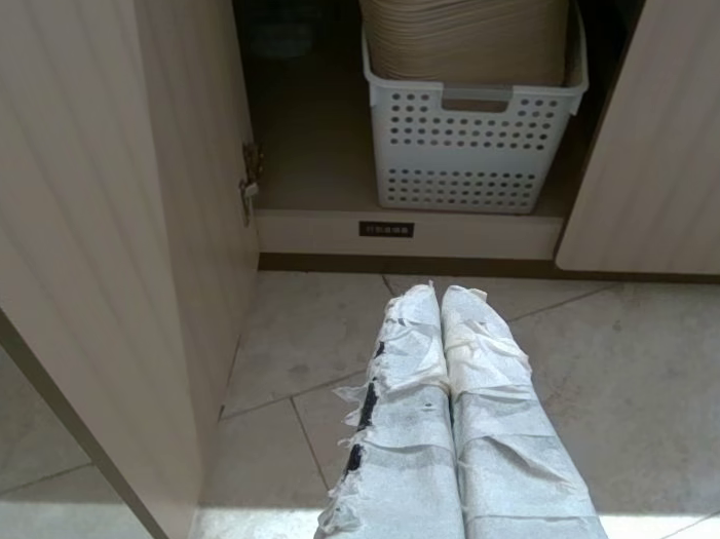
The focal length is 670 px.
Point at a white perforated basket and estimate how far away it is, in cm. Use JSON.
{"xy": [461, 159], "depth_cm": 85.4}
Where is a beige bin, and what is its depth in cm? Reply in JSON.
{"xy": [461, 28], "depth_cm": 72.7}
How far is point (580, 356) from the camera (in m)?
0.89
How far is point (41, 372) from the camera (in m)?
0.37
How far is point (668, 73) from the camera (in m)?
0.66
